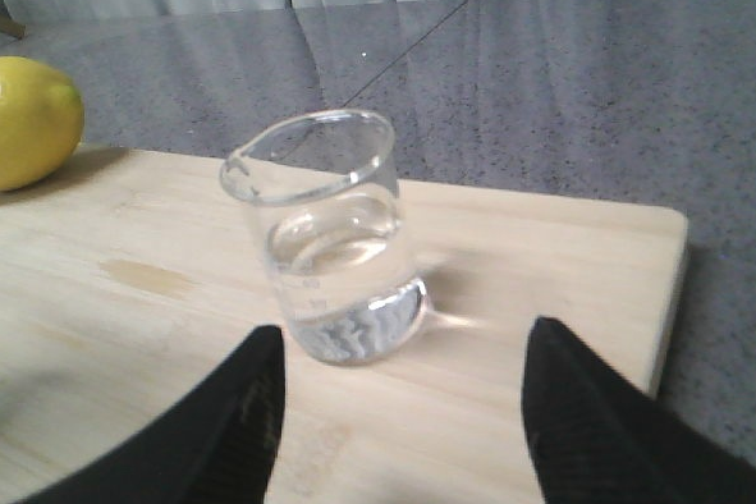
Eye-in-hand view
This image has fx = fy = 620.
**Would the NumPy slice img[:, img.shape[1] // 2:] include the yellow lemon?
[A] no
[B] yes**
[A]

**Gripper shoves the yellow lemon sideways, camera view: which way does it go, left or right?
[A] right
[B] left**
[B]

